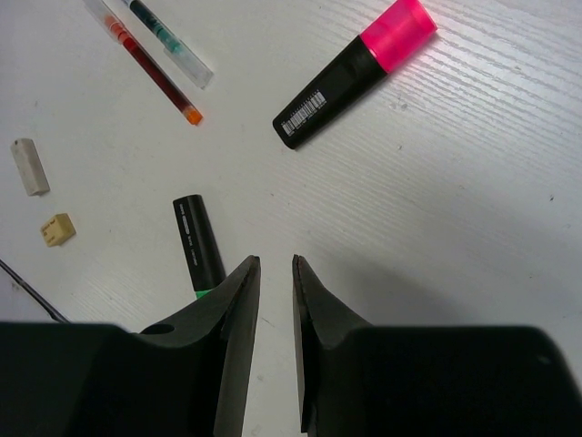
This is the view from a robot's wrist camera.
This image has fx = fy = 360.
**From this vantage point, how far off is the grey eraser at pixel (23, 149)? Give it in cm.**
It's about 34.6 centimeters away.

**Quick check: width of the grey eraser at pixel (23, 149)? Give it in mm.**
Close to 22 millimeters.

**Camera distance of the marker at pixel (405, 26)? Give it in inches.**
Around 7.2 inches.

